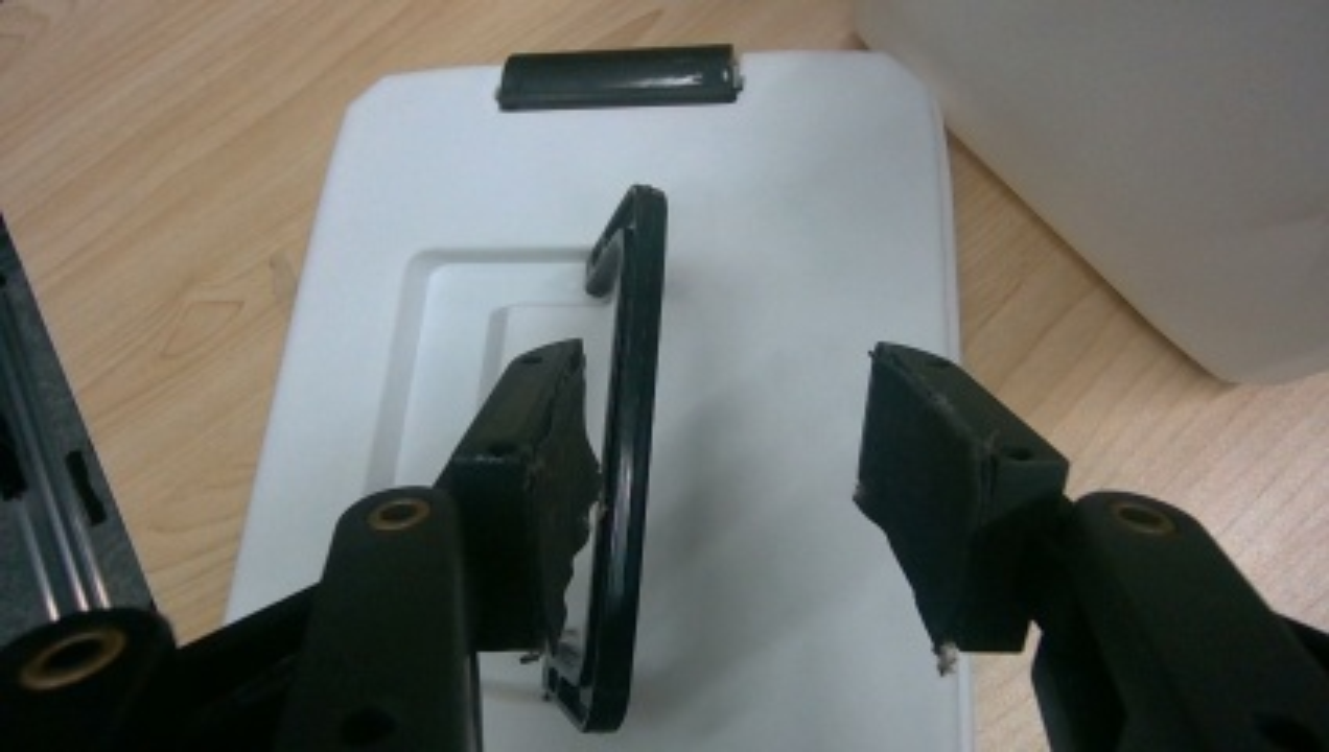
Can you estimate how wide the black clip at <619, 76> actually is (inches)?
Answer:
around 0.6 in
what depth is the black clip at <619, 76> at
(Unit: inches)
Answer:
around 7.5 in
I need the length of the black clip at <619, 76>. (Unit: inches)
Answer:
around 2.7 in
